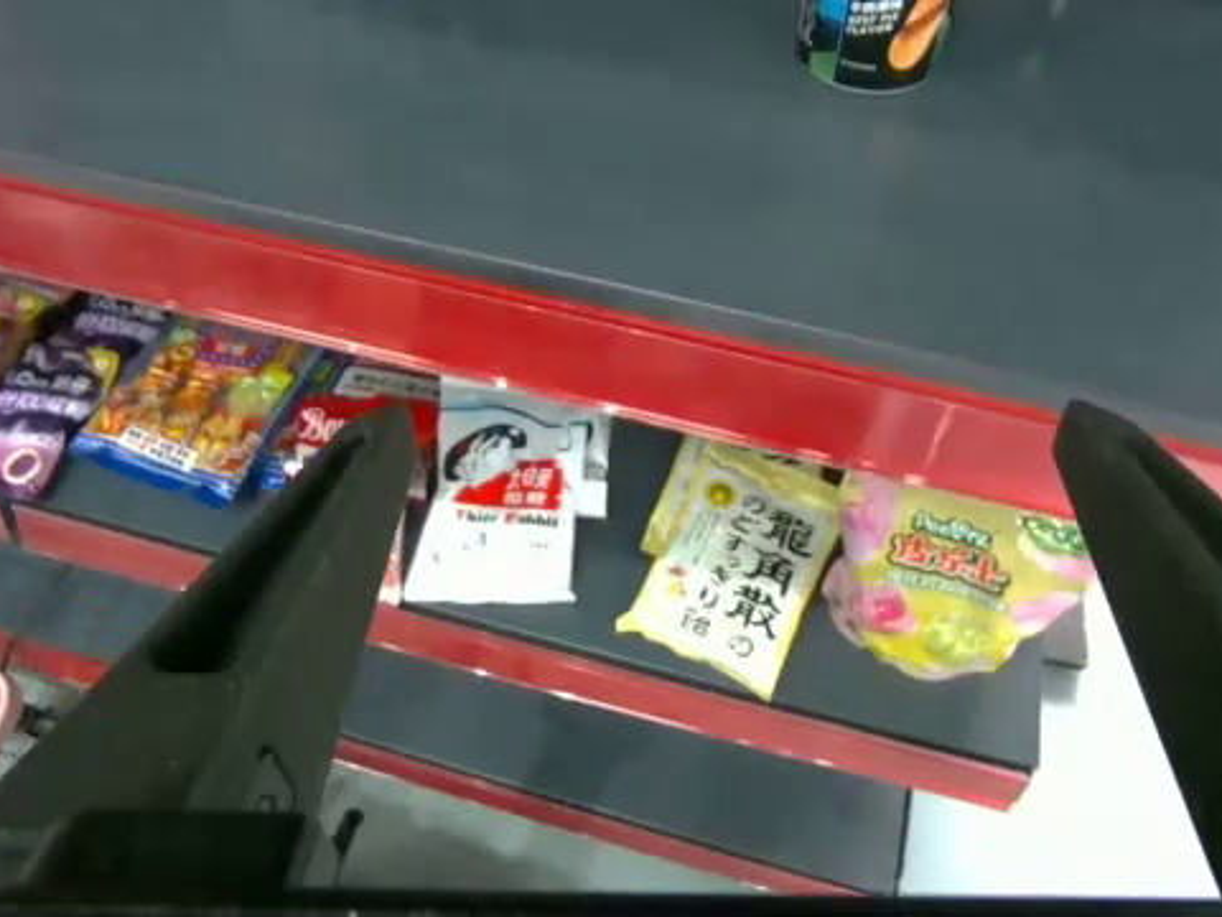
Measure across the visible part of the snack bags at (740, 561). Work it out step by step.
Real span ~ 14.5 cm
Endpoints: (650, 524), (813, 592)
Span in pixels = sqrt((813 - 650)**2 + (592 - 524)**2) = 177 px
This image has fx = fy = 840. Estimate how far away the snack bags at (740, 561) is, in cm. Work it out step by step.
Depth = focal length * real span / span in pixels = 840 * 14.5 / 177 = 68.8 cm
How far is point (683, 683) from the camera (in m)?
0.65
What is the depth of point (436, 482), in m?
0.71
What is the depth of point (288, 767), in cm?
8.3
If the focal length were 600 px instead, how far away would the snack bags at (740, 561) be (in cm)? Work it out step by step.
Depth = focal length * real span / span in pixels = 600 * 14.5 / 177 = 49.2 cm
